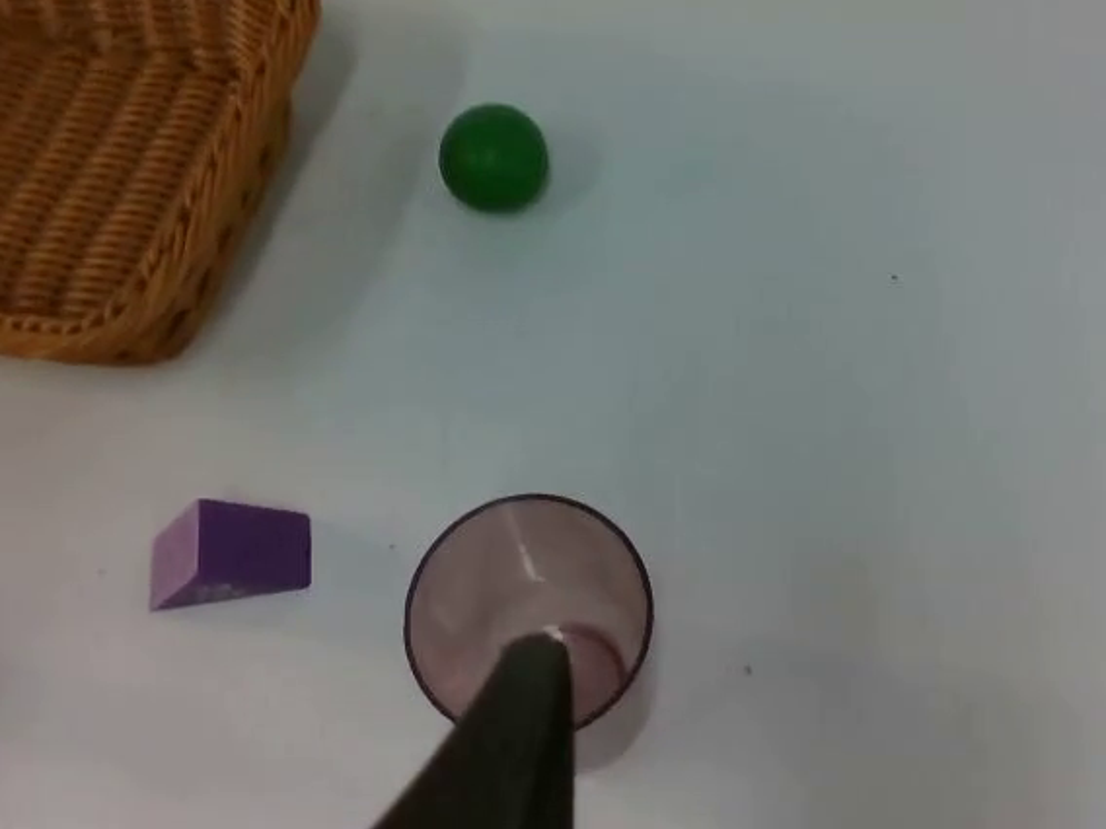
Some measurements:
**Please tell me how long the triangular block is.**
about 58 mm

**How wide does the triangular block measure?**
about 37 mm

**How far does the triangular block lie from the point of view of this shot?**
about 419 mm

